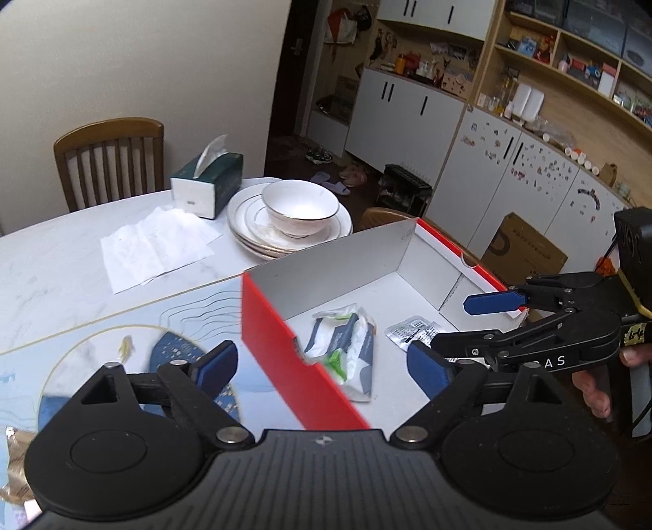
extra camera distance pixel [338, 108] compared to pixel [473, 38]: 1.16 meters
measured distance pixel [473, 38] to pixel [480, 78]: 0.31 meters
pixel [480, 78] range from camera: 1.46 meters
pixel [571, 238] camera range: 1.28 meters
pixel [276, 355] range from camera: 0.28 meters
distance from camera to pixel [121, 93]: 0.78 meters
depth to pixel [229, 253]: 0.46 meters
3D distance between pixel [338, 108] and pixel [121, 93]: 2.14 meters
